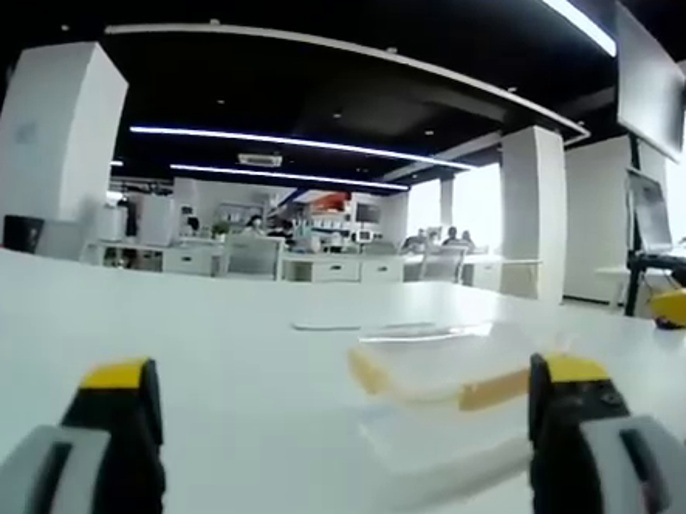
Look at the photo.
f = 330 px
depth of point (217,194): 5340 mm
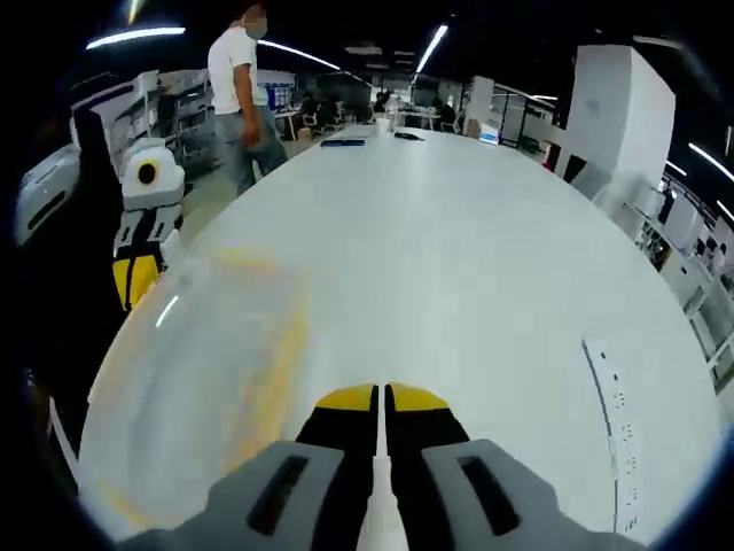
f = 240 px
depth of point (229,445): 124 mm
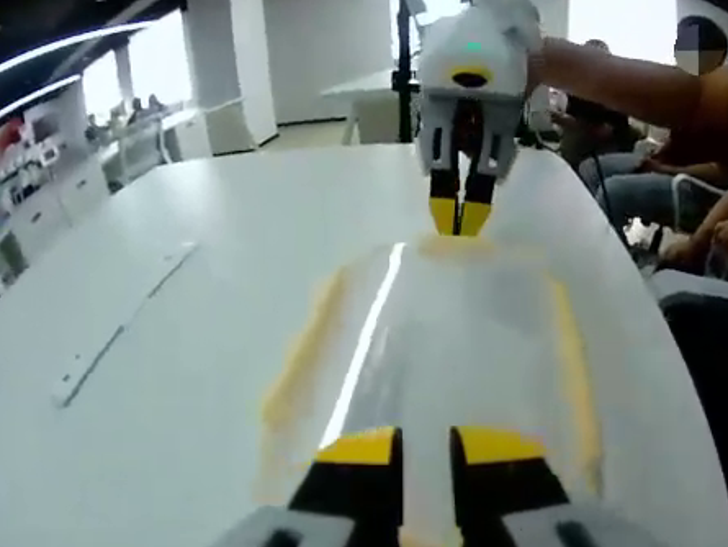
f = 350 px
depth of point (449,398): 223 mm
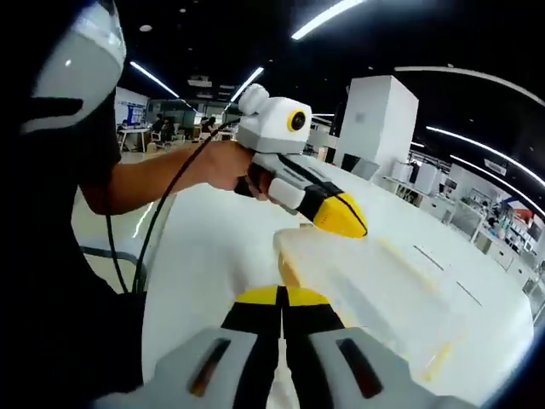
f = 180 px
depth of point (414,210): 372 mm
